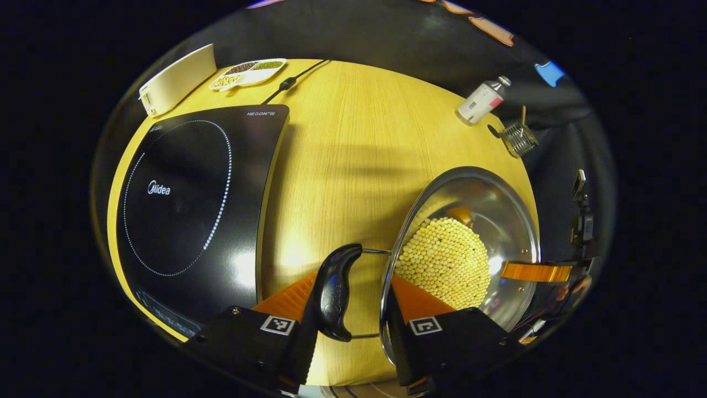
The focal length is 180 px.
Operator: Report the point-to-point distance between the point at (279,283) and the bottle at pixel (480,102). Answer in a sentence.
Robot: It comes to 486 millimeters.
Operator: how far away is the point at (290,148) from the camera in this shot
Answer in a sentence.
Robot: The depth is 195 millimeters.
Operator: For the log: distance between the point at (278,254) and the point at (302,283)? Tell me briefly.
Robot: approx 58 millimeters
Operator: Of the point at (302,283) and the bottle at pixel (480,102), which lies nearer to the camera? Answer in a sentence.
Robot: Pretty sure it's the point at (302,283).
